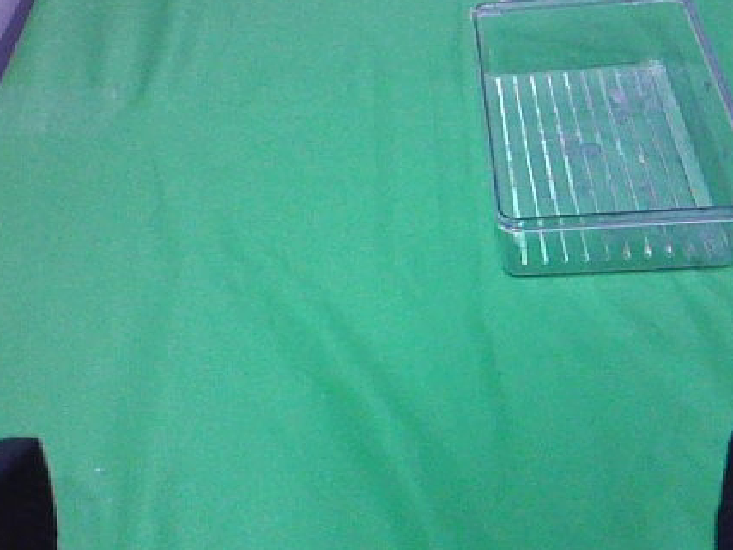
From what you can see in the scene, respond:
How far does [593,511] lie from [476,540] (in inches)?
2.08

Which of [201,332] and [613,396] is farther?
[201,332]

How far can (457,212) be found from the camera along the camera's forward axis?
19.22 inches

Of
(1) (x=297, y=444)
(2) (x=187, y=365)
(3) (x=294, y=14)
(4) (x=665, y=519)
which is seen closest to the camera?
(4) (x=665, y=519)

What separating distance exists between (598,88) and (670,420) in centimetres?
24.2

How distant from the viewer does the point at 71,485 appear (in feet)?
1.312

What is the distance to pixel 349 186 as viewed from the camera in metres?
0.509

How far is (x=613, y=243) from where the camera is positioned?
457 mm

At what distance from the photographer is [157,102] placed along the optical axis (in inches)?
22.66

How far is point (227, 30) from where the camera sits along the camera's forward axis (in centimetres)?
62.3

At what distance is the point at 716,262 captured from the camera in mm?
449

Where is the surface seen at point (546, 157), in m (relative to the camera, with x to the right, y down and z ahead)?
(0.109, -0.071, 0.509)

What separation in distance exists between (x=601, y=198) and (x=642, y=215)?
59 mm

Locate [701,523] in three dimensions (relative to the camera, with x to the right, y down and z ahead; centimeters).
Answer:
(14.3, 10.6, 36.2)

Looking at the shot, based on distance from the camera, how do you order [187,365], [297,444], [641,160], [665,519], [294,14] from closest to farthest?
[665,519] → [297,444] → [187,365] → [641,160] → [294,14]

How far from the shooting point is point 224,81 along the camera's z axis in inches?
23.02

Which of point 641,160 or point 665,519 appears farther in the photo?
point 641,160

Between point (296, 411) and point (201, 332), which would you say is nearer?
point (296, 411)

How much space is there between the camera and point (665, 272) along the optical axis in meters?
0.448

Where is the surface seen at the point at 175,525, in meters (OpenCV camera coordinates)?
(-0.085, 0.112, 0.383)

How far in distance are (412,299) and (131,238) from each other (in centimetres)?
17.2

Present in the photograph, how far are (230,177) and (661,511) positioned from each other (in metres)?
0.309

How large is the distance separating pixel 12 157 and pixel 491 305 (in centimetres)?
32.4
